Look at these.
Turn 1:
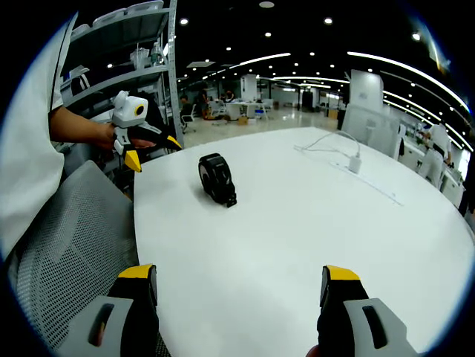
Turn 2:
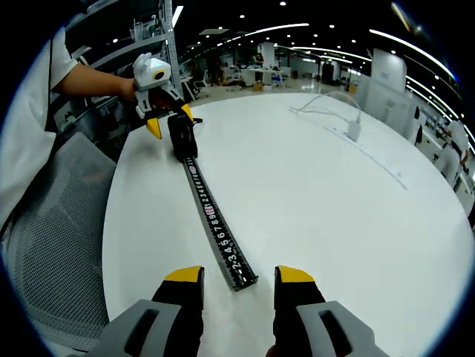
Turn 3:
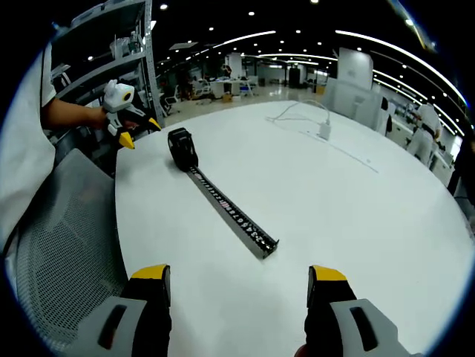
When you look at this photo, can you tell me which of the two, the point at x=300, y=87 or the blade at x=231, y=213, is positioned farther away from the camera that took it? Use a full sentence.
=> Comparing the blade at x=231, y=213 and the point at x=300, y=87, the more distant object is the point at x=300, y=87.
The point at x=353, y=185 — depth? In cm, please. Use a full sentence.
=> The range from the camera to the point at x=353, y=185 is 25.5 cm.
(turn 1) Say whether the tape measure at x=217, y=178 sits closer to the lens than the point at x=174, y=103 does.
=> yep
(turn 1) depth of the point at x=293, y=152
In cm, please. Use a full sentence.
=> The point at x=293, y=152 has a depth from the camera of 49.1 cm.
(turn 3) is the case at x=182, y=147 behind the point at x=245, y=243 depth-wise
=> yep
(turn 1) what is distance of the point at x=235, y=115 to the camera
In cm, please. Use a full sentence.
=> The distance from the camera to the point at x=235, y=115 is 433.3 cm.
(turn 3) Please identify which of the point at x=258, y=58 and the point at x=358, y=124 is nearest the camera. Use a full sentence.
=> Of the two, the point at x=258, y=58 and the point at x=358, y=124, the one nearest the camera is the point at x=358, y=124.
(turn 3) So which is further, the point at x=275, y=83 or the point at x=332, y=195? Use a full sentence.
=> Out of the point at x=275, y=83 and the point at x=332, y=195, the one further from the camera is the point at x=275, y=83.
